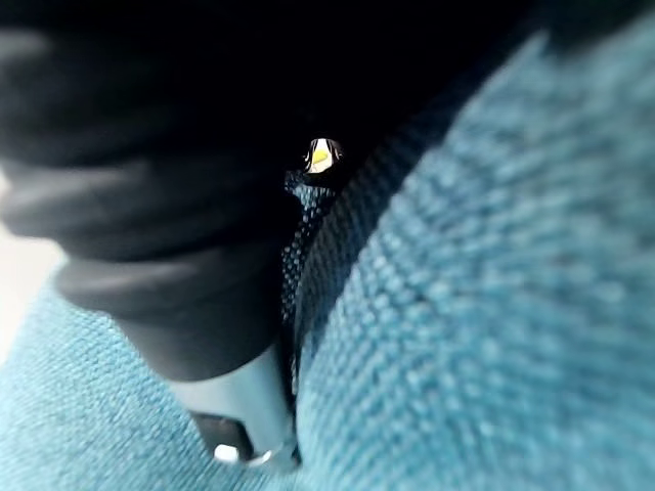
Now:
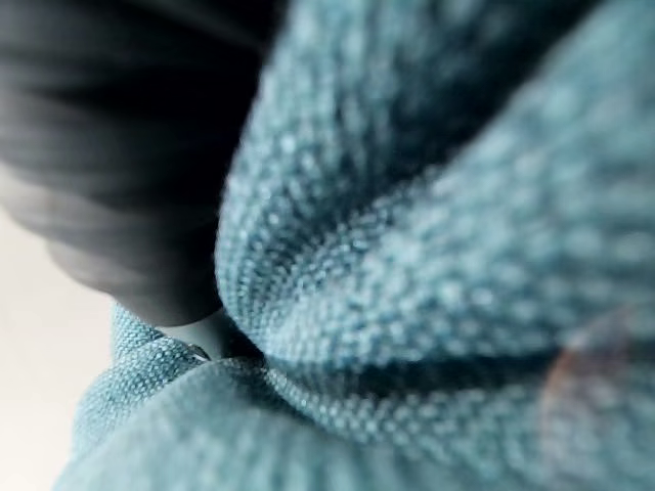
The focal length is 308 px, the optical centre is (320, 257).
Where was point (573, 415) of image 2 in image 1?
out of view
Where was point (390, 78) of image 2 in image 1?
out of view
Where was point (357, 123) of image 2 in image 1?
out of view
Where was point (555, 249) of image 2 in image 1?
out of view
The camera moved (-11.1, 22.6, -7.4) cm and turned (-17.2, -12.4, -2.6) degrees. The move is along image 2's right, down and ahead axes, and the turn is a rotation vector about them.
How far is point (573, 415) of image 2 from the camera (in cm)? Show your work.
Same point in image 1: out of view, so can't triangulate
Depth by eye ≈ 4.3 cm
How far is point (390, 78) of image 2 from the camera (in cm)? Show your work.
Same point in image 1: out of view, so can't triangulate
Depth by eye ≈ 4.3 cm
